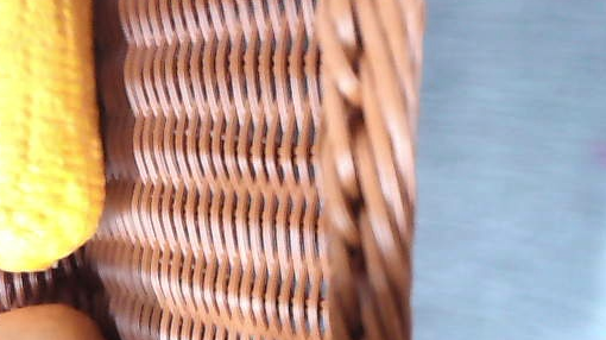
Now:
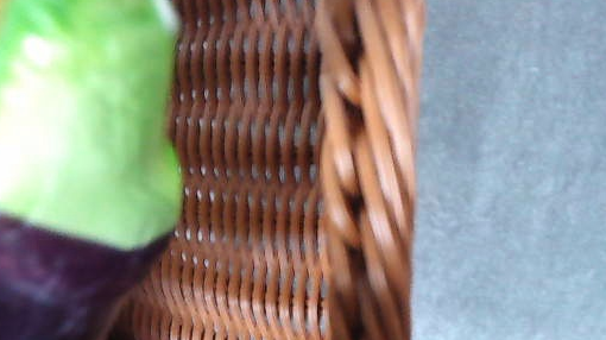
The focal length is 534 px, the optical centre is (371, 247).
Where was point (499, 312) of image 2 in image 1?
hidden
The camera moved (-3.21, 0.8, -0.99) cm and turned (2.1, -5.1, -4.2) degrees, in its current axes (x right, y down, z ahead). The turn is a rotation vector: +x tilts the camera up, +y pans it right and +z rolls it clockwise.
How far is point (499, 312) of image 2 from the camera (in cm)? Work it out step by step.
In image 1: hidden, so can't triangulate
Estimated depth ≈ 24.3 cm
